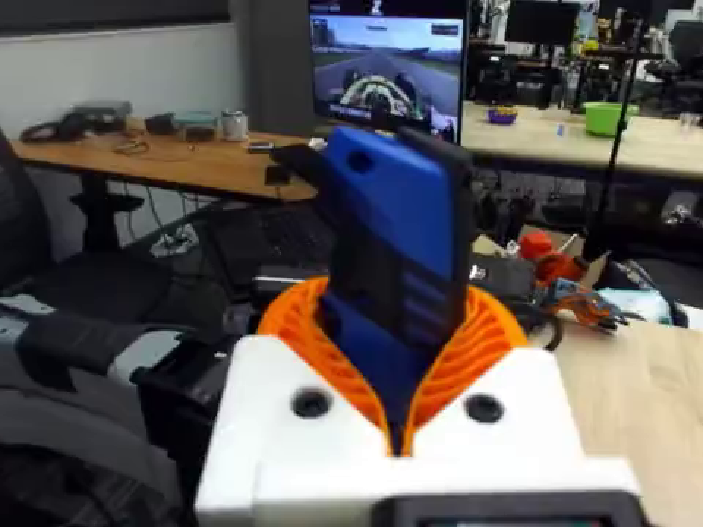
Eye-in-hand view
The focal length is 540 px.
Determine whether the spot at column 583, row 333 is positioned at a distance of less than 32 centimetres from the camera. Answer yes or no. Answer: no
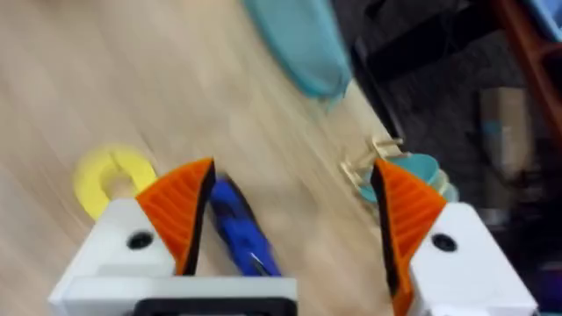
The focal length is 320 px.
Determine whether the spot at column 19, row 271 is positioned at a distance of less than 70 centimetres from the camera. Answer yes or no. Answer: yes
